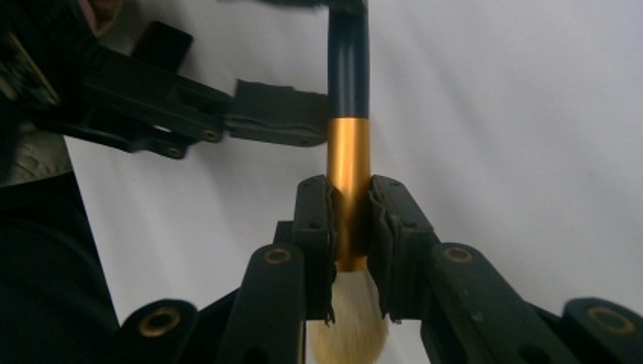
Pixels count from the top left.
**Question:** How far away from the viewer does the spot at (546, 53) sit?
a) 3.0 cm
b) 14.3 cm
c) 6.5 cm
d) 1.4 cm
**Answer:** b)

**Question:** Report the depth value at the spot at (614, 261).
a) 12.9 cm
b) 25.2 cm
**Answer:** a)

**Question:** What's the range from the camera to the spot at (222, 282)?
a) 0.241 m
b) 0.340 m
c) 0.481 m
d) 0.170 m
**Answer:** d)

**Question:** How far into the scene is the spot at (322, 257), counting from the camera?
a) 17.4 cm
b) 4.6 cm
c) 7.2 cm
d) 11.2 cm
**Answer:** c)

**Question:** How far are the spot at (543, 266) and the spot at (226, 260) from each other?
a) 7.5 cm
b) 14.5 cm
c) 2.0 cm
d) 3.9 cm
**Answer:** b)

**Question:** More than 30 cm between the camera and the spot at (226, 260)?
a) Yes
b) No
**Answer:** b)

